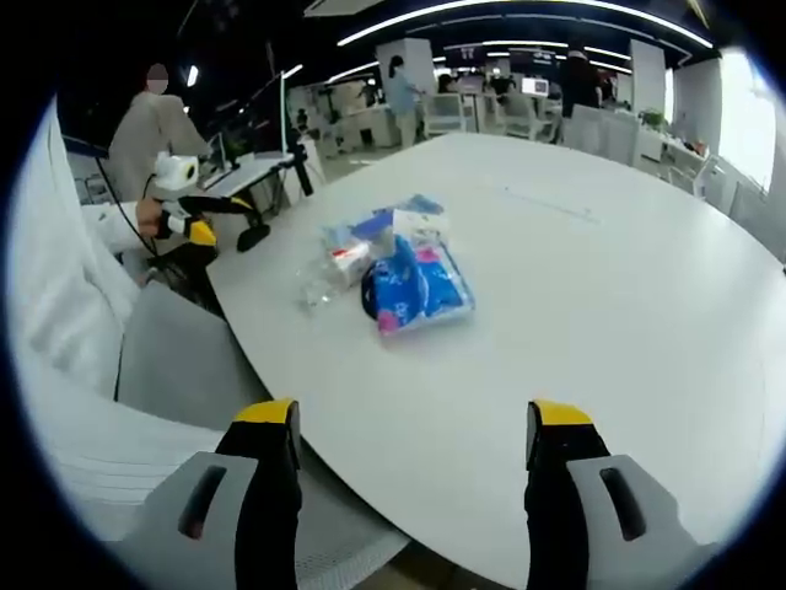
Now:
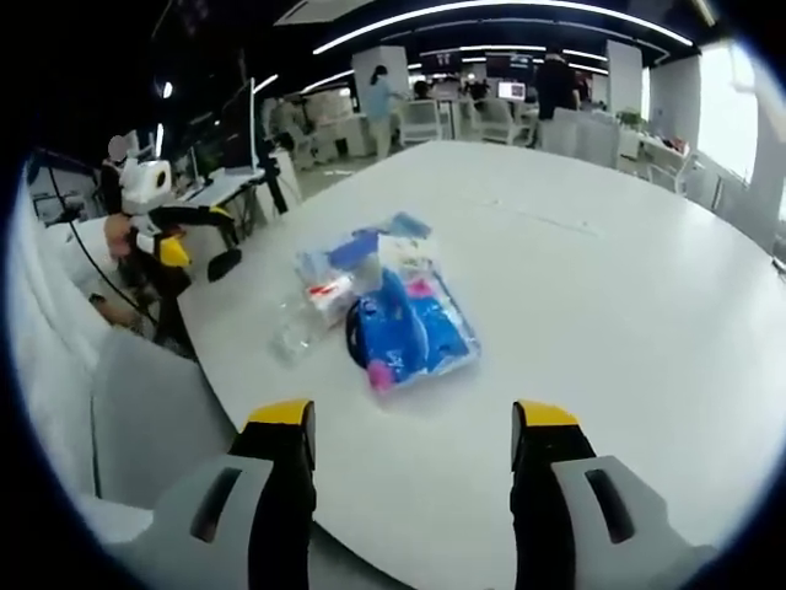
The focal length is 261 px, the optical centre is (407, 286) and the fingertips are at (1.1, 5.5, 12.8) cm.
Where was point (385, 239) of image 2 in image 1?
[399, 213]
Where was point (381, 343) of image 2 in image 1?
[390, 298]
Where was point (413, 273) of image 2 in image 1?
[422, 242]
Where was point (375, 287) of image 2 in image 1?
[389, 253]
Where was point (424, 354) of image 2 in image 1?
[423, 301]
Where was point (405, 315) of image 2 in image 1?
[412, 273]
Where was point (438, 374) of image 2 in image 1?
[434, 319]
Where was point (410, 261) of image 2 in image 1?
[420, 231]
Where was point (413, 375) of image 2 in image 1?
[413, 319]
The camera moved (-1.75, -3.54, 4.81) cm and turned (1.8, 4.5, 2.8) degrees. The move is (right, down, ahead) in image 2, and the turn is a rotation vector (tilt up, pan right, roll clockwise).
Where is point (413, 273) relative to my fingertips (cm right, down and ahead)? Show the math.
In image 1: (422, 242)
Lens distortion: small
Corrected for the turn = (422, 242) rotated by (-1.8, -4.5, -2.8) degrees = (400, 250)
Disparity in y = 250 - 273 = -23 px
Pixels from centre = 250 - 286 = -36 px
Depth = (focal length * move down - pixels from centre * move ahead) / disparity = (261 * (-3.54) - (-36) * 4.81) / (-23) = (-923.94 - (-173.16)) / (-23) = -750.78 / (-23) = 32.6 cm
Right of the camera = (x - centre x) * depth / focal length = (413 - 407) * 32.6 / 261 = 0.7 cm
Down from the camera = (y - centre y) * depth / focal length = (273 - 286) * 32.6 / 261 = -1.6 cm
From the fingertips = (right, down, depth) - fingertips = (0.7, -1.6, 32.6) - (1.1, 5.5, 12.8) = (-0.4, -7.1, 19.8) cm
Is that point where the fingertips would close? no
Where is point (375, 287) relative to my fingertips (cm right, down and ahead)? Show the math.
In image 1: (389, 253)
Lens distortion: small
Corrected for the turn = (389, 253) rotated by (-1.8, -4.5, -2.8) degrees = (367, 262)
Disparity in y = 262 - 287 = -25 px
Pixels from centre = 262 - 286 = -24 px
Depth = (focal length * move down - pixels from centre * move ahead) / disparity = (261 * (-3.54) - (-24) * 4.81) / (-25) = (-923.94 - (-115.44)) / (-25) = -808.5 / (-25) = 32.3 cm
Right of the camera = (x - centre x) * depth / focal length = (375 - 407) * 32.3 / 261 = -4.0 cm
Down from the camera = (y - centre y) * depth / focal length = (287 - 286) * 32.3 / 261 = 0.1 cm
From the fingertips = (right, down, depth) - fingertips = (-4.0, 0.1, 32.3) - (1.1, 5.5, 12.8) = (-5.1, -5.4, 19.5) cm
Is that point where the fingertips would close? no
